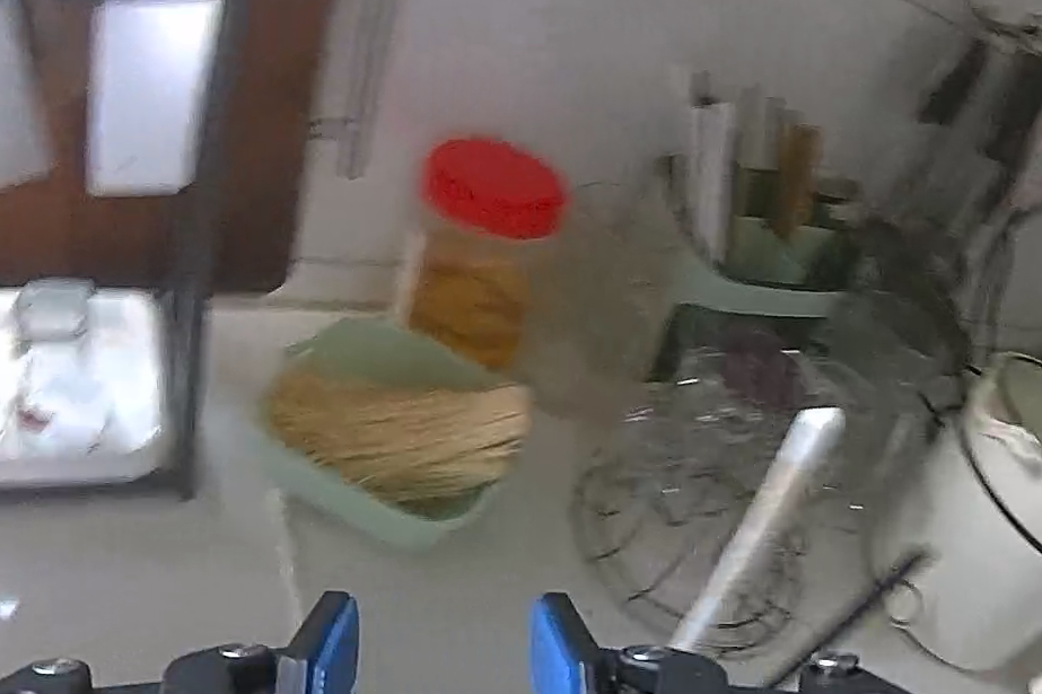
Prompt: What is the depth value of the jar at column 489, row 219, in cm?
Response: 49.3 centimeters

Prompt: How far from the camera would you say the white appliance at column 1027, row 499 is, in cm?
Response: 45.0 centimeters

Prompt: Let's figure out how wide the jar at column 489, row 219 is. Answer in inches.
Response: 3.2 inches

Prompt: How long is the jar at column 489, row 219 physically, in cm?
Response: 13.7 centimeters

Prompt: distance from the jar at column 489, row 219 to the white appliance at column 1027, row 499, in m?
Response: 0.389 meters

